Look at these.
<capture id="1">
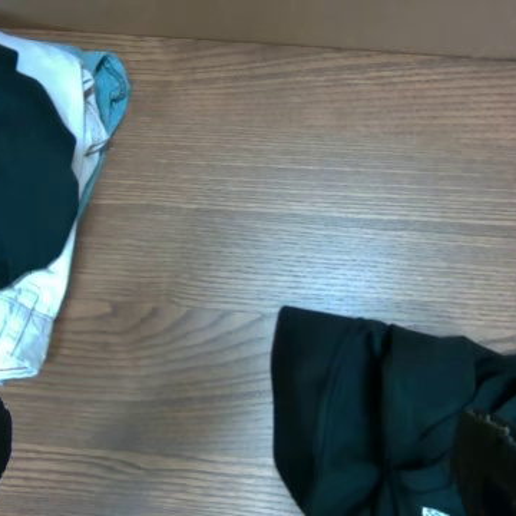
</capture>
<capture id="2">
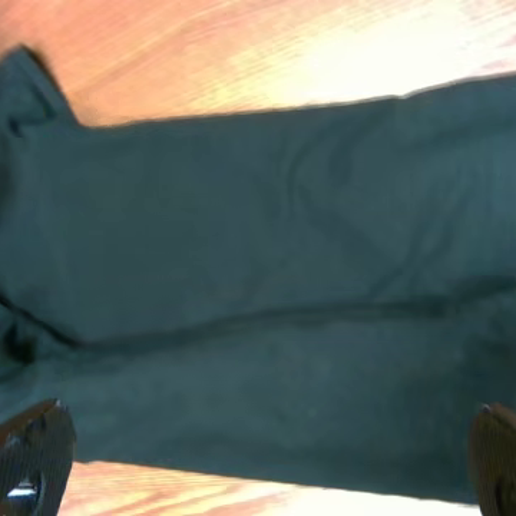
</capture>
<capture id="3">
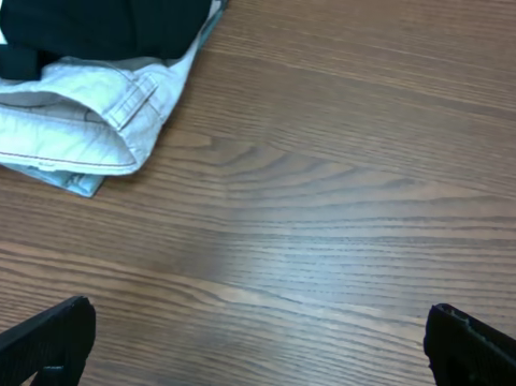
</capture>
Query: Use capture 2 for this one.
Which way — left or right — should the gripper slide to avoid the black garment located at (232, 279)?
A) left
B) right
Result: B) right
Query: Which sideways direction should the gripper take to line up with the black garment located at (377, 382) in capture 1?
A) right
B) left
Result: A) right
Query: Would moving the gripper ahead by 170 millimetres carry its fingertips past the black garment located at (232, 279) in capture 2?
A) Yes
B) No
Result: B) No
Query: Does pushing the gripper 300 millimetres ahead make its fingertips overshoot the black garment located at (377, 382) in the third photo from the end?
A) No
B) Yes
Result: B) Yes
